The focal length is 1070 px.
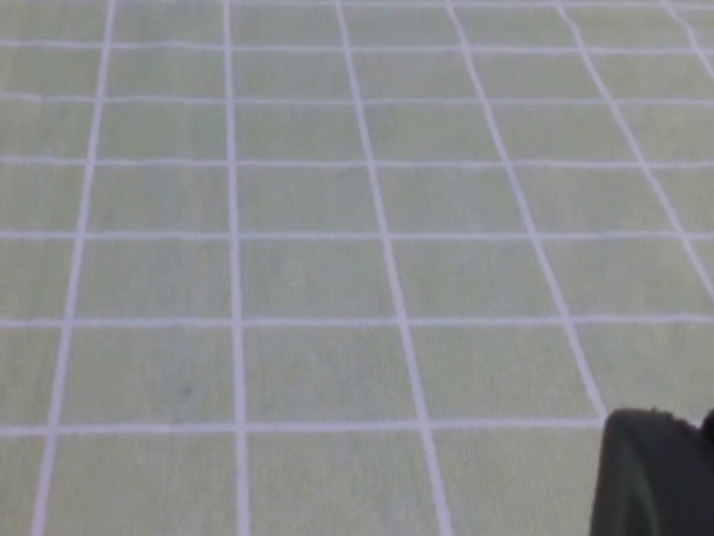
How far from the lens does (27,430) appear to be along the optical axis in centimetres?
27.3

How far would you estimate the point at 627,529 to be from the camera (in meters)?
0.090

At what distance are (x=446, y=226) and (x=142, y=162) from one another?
0.350 feet

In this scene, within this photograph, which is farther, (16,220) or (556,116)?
(556,116)

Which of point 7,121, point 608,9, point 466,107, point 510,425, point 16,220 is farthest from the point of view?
point 608,9

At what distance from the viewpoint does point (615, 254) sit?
1.148 ft

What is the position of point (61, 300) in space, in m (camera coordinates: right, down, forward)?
(-0.087, 0.010, 0.311)

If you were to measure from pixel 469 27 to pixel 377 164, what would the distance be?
0.366 feet

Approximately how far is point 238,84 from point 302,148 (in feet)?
0.160

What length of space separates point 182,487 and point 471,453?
7.5cm

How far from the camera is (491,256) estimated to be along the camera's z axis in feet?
1.129

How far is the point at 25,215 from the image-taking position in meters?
0.340

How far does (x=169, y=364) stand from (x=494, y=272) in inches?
4.22

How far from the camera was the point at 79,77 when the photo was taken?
15.95 inches

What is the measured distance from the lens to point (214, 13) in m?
0.453

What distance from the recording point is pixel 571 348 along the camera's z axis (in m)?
0.314

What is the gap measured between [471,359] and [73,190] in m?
0.144

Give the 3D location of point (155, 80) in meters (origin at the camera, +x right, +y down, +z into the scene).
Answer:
(-0.077, -0.072, 0.407)

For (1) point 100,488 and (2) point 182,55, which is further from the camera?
(2) point 182,55

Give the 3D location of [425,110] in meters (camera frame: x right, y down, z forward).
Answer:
(0.026, -0.059, 0.407)

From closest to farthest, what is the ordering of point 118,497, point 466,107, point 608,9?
1. point 118,497
2. point 466,107
3. point 608,9

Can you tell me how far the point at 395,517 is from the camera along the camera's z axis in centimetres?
26.3

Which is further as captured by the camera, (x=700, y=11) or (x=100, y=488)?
(x=700, y=11)
